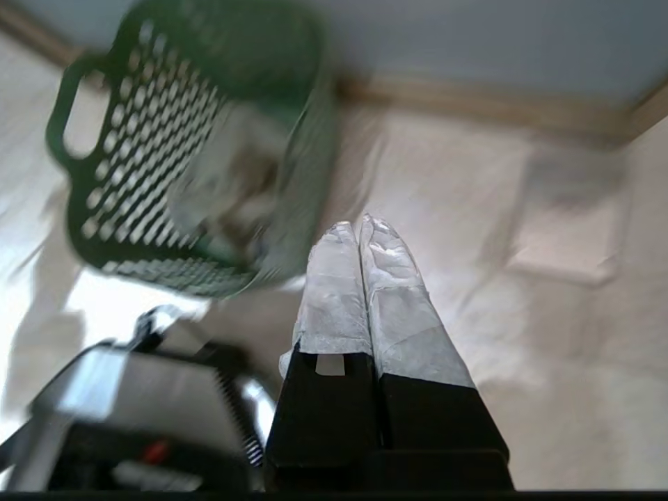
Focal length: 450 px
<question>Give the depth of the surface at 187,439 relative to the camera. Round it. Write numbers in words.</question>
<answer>Fifty-four centimetres.</answer>
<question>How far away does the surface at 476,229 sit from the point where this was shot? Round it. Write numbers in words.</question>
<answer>Seventy-three centimetres.</answer>
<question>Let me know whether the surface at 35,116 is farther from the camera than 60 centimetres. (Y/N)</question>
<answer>Y.</answer>
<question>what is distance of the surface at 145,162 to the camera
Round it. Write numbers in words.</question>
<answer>Sixty-five centimetres.</answer>
